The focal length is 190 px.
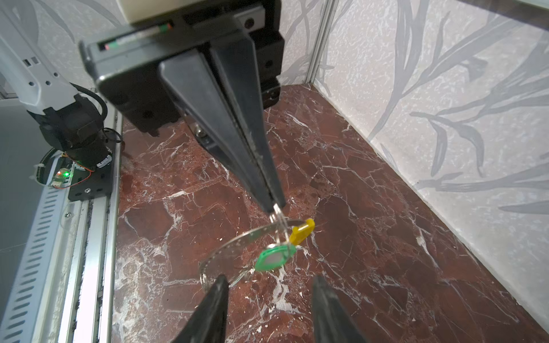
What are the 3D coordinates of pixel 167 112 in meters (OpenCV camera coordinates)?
(-0.065, -0.037, 0.126)

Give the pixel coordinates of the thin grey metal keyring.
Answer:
(234, 240)

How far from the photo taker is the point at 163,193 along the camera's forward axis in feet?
1.405

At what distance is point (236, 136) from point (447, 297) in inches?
20.68

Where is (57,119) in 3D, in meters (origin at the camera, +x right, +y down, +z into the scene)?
(-0.348, -0.083, 0.319)

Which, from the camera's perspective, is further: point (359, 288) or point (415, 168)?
point (415, 168)

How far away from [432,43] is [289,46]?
46.3 centimetres

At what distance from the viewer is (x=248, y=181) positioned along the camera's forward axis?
0.092 meters

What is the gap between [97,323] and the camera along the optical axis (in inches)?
11.32

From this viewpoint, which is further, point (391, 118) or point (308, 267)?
point (391, 118)

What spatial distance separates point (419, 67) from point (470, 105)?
0.490 feet

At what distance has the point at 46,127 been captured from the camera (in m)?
0.321

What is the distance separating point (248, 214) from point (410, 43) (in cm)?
59.3

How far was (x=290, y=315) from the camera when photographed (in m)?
0.324

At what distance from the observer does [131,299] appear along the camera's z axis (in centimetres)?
30.8

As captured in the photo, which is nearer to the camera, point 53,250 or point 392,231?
point 53,250

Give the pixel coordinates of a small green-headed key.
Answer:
(272,259)

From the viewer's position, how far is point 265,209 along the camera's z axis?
9.4cm

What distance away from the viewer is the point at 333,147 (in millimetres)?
603
